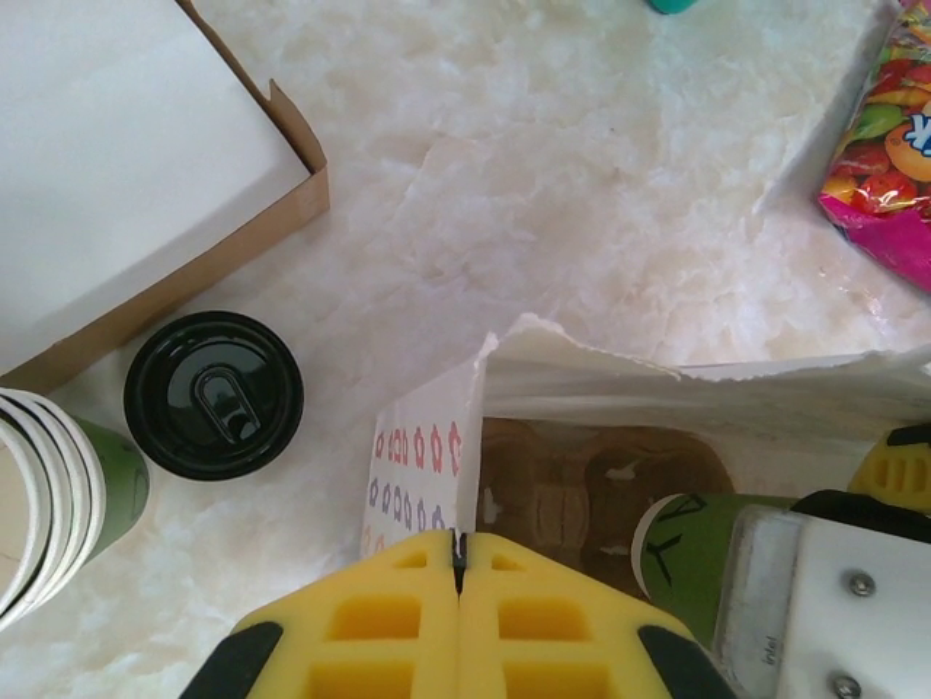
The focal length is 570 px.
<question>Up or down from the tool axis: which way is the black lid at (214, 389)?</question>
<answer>It's down.</answer>
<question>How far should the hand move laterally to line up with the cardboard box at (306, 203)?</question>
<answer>Approximately 89 millimetres to the left.</answer>
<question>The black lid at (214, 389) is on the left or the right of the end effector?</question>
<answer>Easy: left.</answer>
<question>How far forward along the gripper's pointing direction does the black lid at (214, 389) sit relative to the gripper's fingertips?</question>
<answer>207 millimetres from the fingertips.</answer>
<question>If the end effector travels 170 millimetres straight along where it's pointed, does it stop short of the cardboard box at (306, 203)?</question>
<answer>yep</answer>
